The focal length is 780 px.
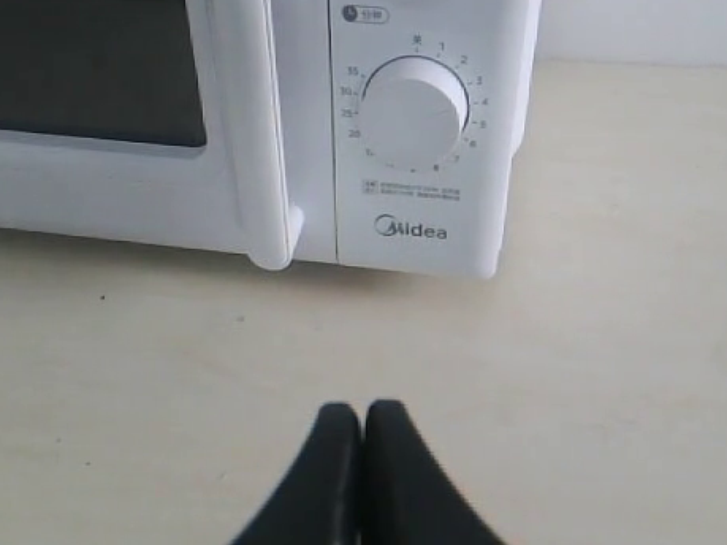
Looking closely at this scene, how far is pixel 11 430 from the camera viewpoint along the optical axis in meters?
0.34

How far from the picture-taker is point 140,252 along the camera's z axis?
1.445ft

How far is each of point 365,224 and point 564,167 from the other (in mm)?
192

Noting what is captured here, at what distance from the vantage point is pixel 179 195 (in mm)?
368

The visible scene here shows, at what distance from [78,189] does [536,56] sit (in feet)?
1.36

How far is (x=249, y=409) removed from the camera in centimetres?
34.8

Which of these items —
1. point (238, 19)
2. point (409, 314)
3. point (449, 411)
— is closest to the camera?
point (238, 19)

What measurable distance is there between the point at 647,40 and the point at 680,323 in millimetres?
326

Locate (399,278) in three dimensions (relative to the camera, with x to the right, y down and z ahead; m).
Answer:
(0.020, 0.003, 0.420)

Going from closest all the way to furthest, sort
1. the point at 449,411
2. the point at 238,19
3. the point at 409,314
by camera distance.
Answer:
the point at 238,19 < the point at 449,411 < the point at 409,314

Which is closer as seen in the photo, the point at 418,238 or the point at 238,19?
the point at 238,19

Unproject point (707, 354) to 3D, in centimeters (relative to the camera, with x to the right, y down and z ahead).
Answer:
(16.2, 3.8, 37.1)

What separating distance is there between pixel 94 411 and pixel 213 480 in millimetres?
70

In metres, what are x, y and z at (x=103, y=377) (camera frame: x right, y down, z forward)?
(-0.120, 0.049, 0.365)

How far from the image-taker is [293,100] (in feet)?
1.12

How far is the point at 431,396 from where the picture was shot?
35.3 centimetres

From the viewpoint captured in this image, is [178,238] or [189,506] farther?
[178,238]

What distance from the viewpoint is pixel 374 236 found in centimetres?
38.0

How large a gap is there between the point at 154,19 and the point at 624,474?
265 mm

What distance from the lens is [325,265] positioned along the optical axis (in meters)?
0.43

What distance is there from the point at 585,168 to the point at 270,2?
10.95 inches

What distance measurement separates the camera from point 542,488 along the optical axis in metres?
0.31

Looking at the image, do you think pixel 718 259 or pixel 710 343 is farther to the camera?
pixel 718 259
